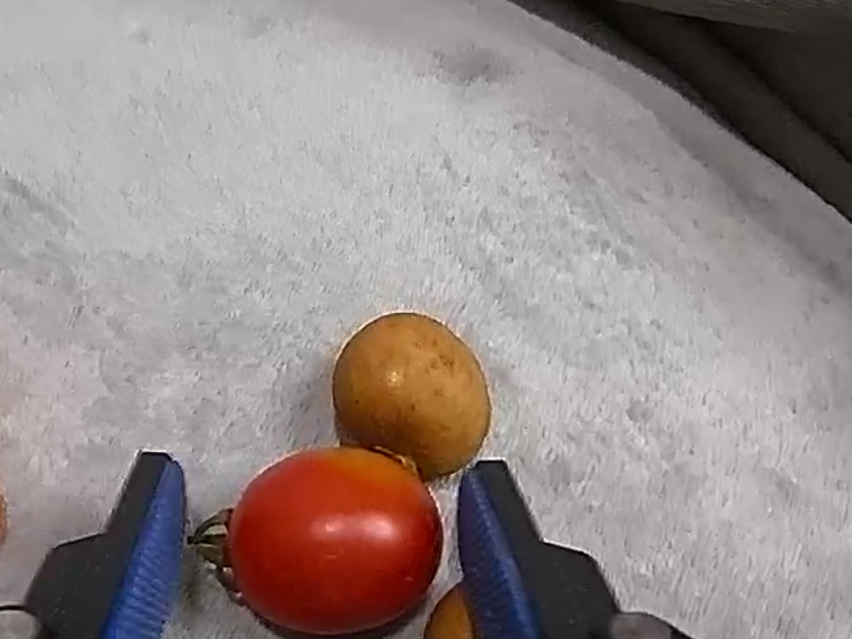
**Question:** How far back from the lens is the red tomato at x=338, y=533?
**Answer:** 114 mm

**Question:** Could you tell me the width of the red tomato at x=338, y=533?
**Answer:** 33 mm

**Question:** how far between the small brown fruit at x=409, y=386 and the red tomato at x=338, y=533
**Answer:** 30 mm

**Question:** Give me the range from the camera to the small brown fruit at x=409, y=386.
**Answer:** 132 mm

